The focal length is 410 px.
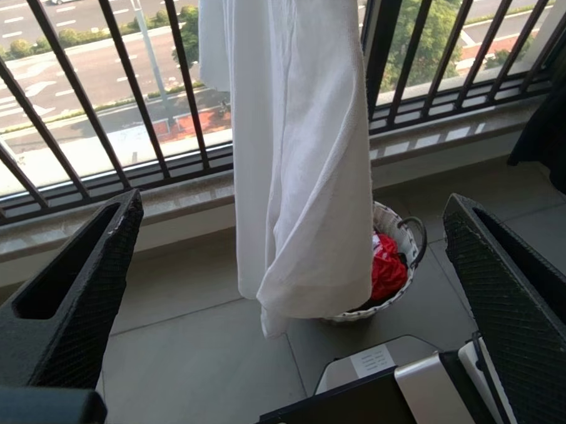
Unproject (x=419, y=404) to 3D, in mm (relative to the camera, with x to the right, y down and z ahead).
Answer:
(129, 184, 389)

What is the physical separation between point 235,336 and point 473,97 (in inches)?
47.36

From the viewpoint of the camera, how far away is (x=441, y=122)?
1519 millimetres

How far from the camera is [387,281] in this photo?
108.0 cm

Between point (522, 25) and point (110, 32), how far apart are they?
1.251m

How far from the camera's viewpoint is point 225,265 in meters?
1.492

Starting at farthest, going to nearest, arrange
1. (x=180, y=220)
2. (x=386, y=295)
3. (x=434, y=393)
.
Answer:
(x=180, y=220)
(x=386, y=295)
(x=434, y=393)

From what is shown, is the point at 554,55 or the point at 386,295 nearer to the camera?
the point at 386,295

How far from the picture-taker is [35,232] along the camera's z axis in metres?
1.276

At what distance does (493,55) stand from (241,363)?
134.8 centimetres

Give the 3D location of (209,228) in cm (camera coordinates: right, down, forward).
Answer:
(-27.8, 6.3, 150.5)

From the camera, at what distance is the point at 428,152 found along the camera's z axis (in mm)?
1490

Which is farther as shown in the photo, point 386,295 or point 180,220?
point 180,220

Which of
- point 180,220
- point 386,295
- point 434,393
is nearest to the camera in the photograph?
point 434,393

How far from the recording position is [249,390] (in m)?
1.282

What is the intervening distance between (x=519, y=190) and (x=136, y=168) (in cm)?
147.3

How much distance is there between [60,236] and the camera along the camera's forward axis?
1.265 m

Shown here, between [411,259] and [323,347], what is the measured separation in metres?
0.439

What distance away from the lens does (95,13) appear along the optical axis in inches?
34.90

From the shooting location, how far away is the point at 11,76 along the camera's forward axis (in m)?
0.896

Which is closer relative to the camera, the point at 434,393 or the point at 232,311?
the point at 434,393

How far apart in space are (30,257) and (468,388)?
133.7 centimetres

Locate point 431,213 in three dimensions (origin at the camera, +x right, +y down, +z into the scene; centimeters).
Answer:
(57.2, 0.6, 160.5)
